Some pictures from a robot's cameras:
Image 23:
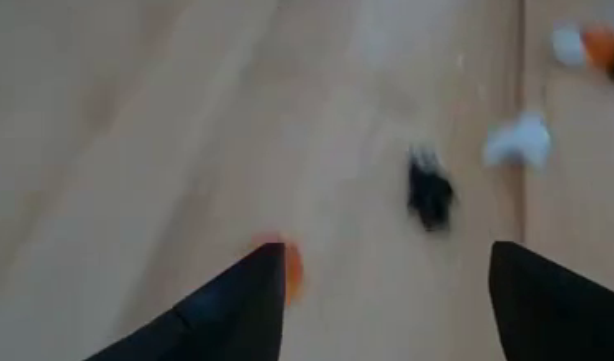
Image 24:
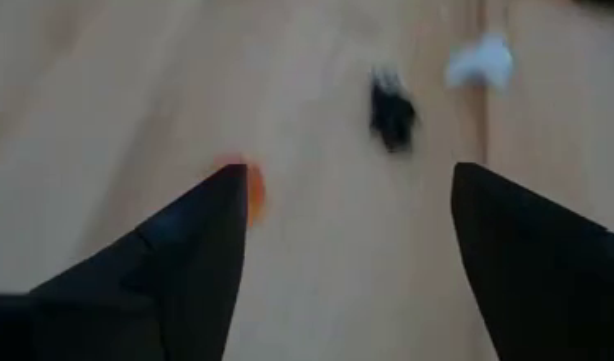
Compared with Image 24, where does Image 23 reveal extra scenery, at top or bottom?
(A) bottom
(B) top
(B)

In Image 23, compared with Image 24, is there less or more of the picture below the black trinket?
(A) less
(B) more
(A)

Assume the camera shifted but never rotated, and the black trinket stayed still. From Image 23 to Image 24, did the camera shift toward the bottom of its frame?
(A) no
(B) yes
(B)

